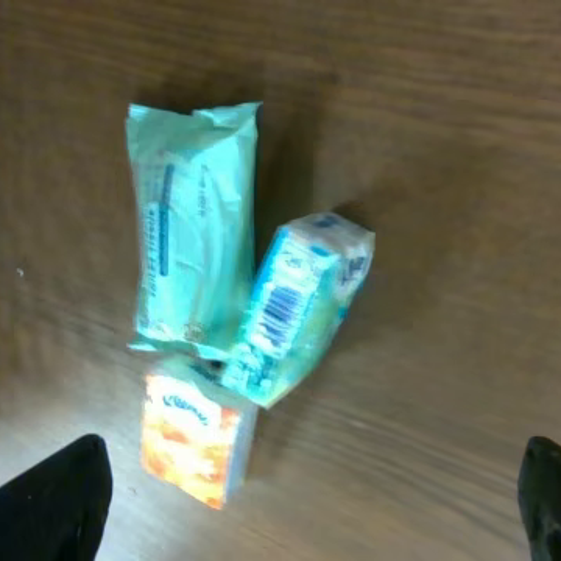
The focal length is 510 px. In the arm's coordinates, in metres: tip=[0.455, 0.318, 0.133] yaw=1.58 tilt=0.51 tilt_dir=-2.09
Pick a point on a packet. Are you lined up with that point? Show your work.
Packet: at (190, 148)
Spot straight below the gripper: (447, 310)
Error right in the image ≈ -0.107 m
Error up in the image ≈ 0.067 m
Image right, in the arm's axes = (cos(yaw), sin(yaw)) = (cos(1.58), sin(1.58)) = (-0.009, 1.000)
Image up, in the arm's axes = (-sin(yaw), cos(yaw)) = (-1.000, -0.009)
Move = error right * image right + error up * image up = -0.107 * (-0.009, 1.000) + 0.067 * (-1.000, -0.009) = (-0.066, -0.108) m
Target = tip + move = (0.455, 0.318) + (-0.066, -0.108) = (0.389, 0.210) m
Distance to move = sqrt((-0.066)^2 + (-0.108)^2) = 0.127 m
Lined up (within 0.02 m)? 0.127 >= 0.02, so no
